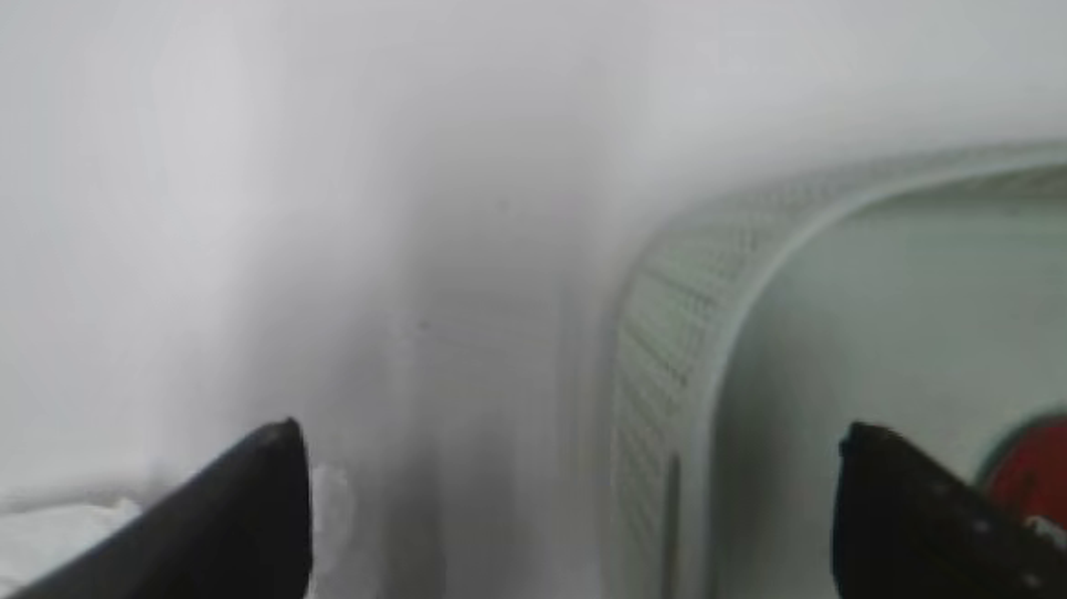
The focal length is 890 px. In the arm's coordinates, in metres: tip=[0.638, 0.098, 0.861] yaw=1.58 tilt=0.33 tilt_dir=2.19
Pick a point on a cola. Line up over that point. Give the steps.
Cola: pixel (1064, 473)
Where the gripper would land: (463, 332)
Offset right in the picture ≈ 0.134 m
Offset up in the picture ≈ -0.032 m
Picture right, in the arm's axes = (cos(yaw), sin(yaw)) = (cos(1.58), sin(1.58)) = (-0.009, 1.000)
Picture up, in the arm's axes = (-sin(yaw), cos(yaw)) = (-1.000, -0.009)
Move = offset right × picture right + offset up × picture up = 0.134 × (-0.009, 1.000) + (-0.032) × (-1.000, -0.009) = (0.031, 0.134) m
New position = tip + move = (0.638, 0.098) + (0.031, 0.134) = (0.669, 0.232) m
Length of the move = √(0.031² + 0.134²) = 0.138 m
Lined up to begin with (within 0.02 m)? 0.138 ≥ 0.02, so no
